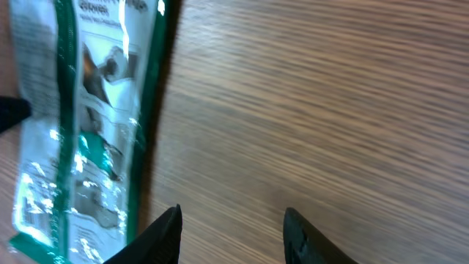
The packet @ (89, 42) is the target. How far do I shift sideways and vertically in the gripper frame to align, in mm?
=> Left 91 mm; up 60 mm
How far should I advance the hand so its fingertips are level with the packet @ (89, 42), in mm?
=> 86 mm
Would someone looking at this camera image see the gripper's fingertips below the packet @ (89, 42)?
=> Yes
